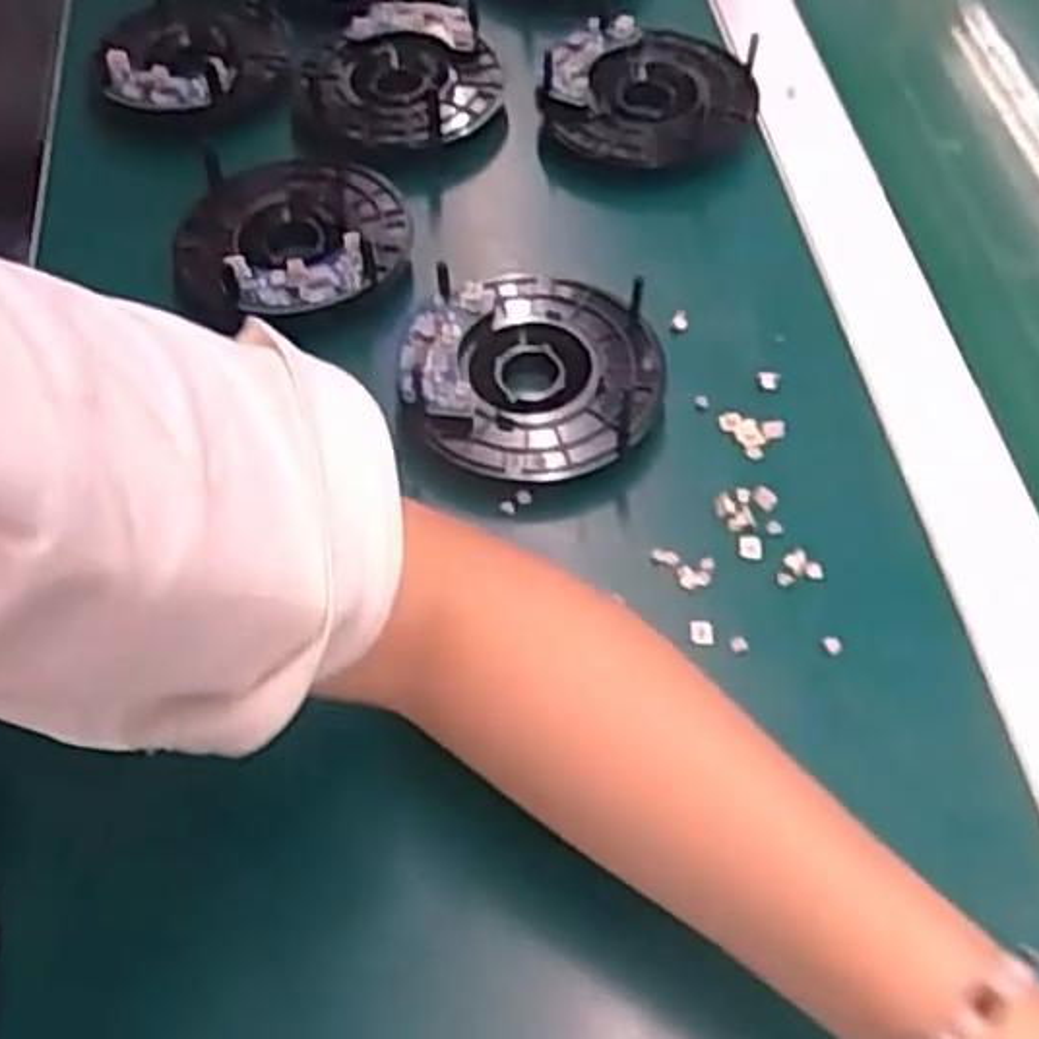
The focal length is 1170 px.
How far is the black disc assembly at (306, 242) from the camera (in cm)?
50.6
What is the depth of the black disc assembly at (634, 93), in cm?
54.3
